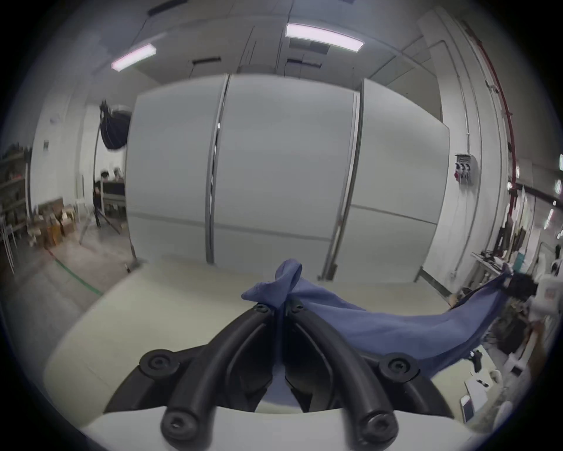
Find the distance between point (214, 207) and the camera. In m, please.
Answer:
1.196 metres
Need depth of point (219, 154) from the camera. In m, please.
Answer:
1.084 metres
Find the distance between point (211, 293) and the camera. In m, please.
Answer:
0.687 metres
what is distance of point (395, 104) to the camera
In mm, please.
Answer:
948 millimetres
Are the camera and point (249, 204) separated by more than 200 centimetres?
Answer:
no
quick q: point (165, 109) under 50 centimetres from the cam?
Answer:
no
